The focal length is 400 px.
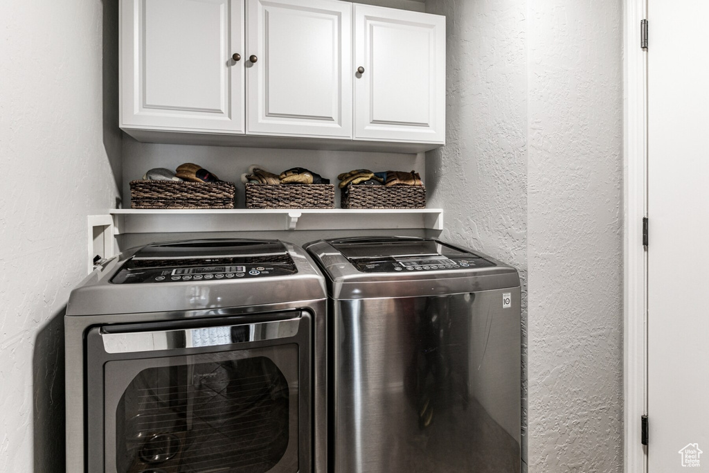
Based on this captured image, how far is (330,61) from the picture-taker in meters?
1.64

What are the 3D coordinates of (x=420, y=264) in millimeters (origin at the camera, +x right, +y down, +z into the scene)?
(228, 98, 1397)

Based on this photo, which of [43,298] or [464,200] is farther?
[464,200]

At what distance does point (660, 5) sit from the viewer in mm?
1392

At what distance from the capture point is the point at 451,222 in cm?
188

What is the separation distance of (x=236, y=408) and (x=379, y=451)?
18.2 inches

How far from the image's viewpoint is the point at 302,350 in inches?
46.6

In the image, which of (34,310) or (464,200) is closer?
(34,310)

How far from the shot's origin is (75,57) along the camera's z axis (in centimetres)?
118

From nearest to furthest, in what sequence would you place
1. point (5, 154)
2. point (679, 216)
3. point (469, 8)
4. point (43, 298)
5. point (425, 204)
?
point (5, 154) → point (43, 298) → point (679, 216) → point (469, 8) → point (425, 204)

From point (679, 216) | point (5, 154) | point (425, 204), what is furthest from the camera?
point (425, 204)

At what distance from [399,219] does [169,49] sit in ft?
4.10

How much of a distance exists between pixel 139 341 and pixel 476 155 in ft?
4.50

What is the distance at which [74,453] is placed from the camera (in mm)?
1021

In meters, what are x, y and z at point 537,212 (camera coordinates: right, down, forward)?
(0.64, -0.09, 1.42)

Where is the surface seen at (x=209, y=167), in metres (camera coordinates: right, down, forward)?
(-0.66, -0.31, 1.83)

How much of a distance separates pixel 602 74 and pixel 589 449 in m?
1.39

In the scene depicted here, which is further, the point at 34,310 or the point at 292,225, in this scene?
the point at 292,225

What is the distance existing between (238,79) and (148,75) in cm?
31

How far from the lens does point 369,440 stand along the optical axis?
125cm

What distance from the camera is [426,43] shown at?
1.75m

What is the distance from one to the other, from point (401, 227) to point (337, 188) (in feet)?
1.29

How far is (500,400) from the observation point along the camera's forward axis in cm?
138
